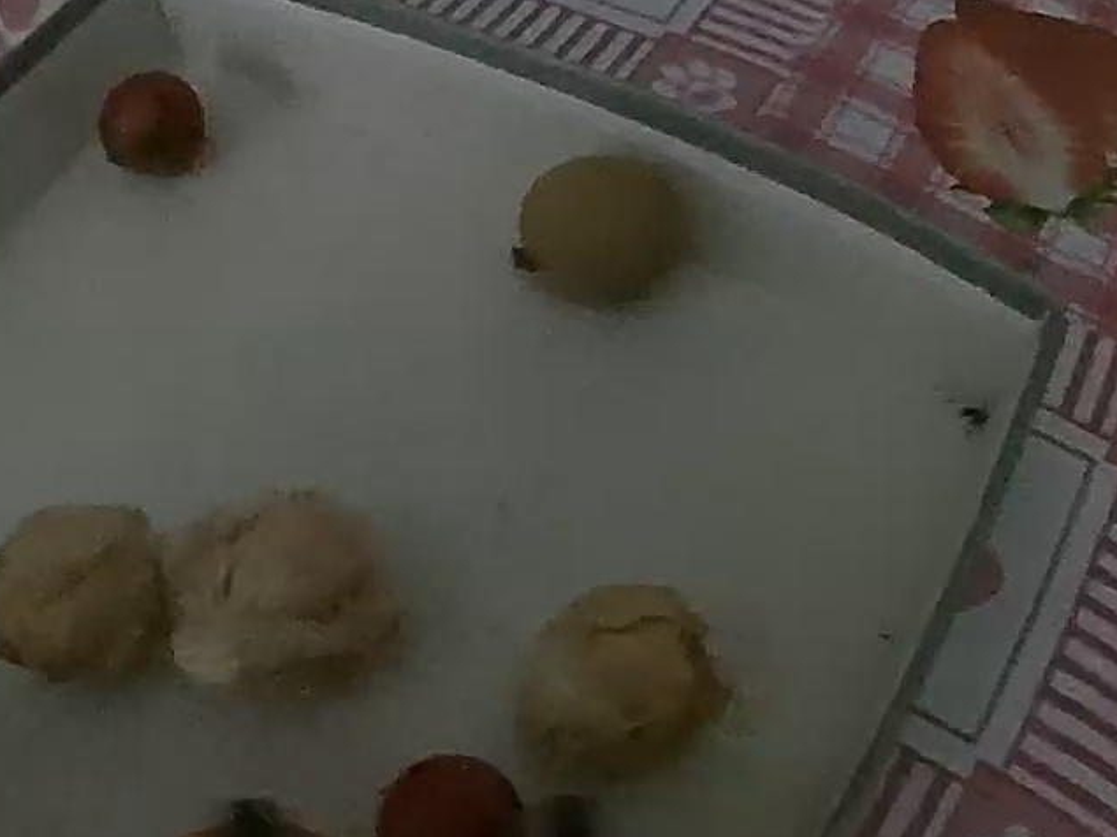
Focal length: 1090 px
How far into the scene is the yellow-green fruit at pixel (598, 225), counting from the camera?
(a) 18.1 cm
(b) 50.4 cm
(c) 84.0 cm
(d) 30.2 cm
(a) 18.1 cm
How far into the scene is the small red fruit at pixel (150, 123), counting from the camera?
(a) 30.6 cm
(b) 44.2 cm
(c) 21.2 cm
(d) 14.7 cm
(c) 21.2 cm
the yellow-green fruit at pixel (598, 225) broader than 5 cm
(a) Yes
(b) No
(b) No
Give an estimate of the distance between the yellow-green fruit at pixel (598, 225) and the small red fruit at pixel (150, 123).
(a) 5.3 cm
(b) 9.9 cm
(b) 9.9 cm
